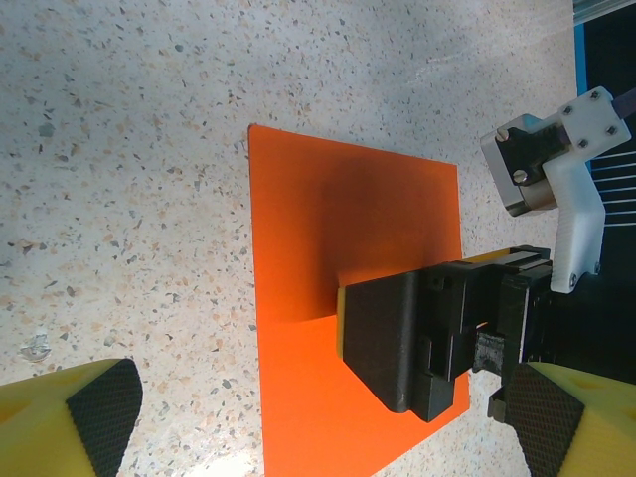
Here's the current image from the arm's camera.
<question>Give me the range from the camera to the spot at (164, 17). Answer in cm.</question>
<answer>The camera is 15.6 centimeters from the spot at (164, 17).</answer>
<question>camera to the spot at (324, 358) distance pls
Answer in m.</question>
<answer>Approximately 0.207 meters.</answer>
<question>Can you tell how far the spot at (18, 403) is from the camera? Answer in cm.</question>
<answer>Looks like 6.9 centimeters.</answer>
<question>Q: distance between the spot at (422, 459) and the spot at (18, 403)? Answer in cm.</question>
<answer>Close to 26.2 centimeters.</answer>
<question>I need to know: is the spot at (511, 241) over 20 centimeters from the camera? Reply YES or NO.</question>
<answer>YES</answer>
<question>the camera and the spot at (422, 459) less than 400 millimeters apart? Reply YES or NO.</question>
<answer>YES</answer>
